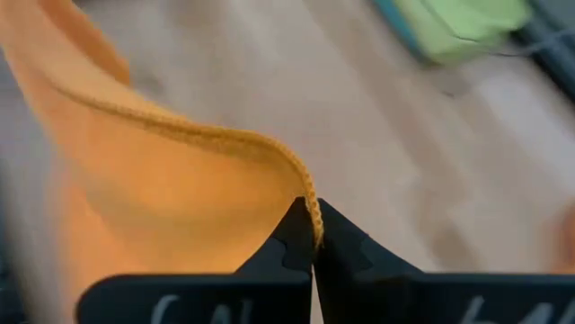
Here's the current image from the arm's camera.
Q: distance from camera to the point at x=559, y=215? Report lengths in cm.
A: 36.2
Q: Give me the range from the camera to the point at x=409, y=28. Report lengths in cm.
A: 40.7
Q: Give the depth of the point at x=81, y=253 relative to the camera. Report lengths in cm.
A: 33.5
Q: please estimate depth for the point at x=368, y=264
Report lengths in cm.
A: 6.2
